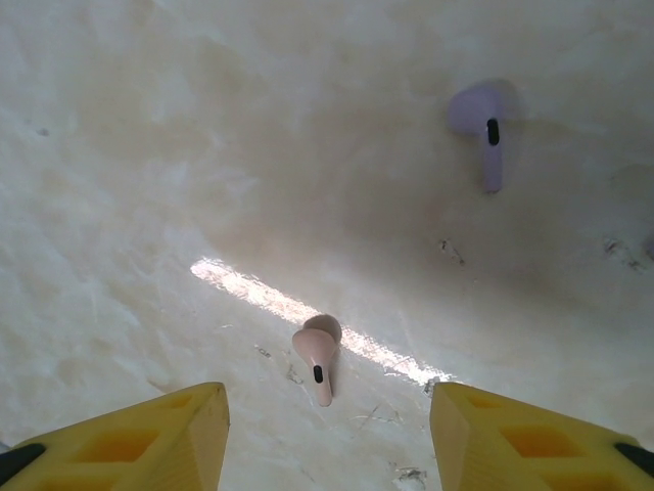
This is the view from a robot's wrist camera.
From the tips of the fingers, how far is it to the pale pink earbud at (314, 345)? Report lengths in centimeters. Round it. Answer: ~6cm
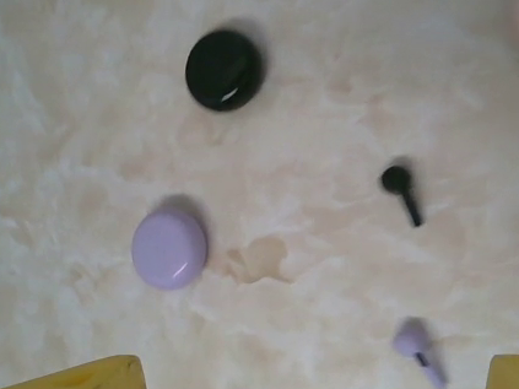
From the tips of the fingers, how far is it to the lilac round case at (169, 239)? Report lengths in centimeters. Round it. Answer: ~21cm
